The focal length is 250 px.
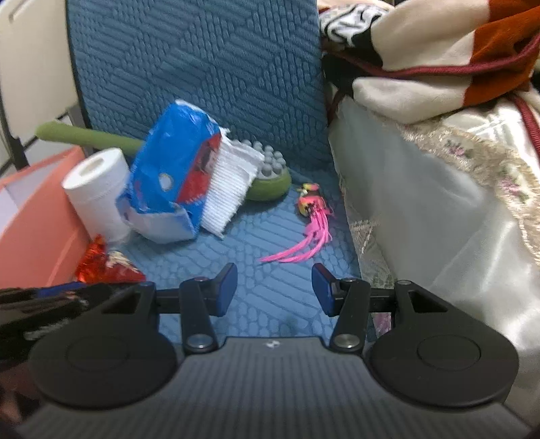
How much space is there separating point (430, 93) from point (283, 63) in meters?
0.20

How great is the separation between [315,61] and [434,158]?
219mm

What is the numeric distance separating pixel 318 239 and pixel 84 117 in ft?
1.32

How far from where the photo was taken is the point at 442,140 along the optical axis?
13.4 centimetres

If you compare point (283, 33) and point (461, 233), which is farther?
point (283, 33)

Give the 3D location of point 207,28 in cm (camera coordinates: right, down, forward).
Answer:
(-8.8, -22.9, 24.9)

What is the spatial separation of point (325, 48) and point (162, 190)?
0.27m

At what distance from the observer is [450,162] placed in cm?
12.4

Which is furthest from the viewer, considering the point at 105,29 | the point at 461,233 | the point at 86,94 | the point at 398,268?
the point at 86,94

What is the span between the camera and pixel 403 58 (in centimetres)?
17.5

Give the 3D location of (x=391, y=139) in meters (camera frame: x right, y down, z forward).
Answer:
(0.100, -0.056, 0.189)

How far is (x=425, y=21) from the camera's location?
13.6cm

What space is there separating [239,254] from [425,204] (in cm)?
18.9

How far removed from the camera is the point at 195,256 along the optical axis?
0.26m

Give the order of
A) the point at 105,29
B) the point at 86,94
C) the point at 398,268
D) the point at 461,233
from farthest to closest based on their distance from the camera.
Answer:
the point at 86,94 → the point at 105,29 → the point at 398,268 → the point at 461,233

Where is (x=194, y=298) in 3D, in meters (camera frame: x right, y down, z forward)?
(-0.028, 0.032, 0.077)

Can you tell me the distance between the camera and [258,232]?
28.4 cm

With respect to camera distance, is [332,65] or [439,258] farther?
[332,65]

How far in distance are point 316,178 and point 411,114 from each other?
202 millimetres

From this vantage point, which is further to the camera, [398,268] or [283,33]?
[283,33]

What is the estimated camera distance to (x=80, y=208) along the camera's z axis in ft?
0.78

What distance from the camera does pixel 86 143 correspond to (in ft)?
0.93

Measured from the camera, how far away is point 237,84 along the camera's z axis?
29.8cm
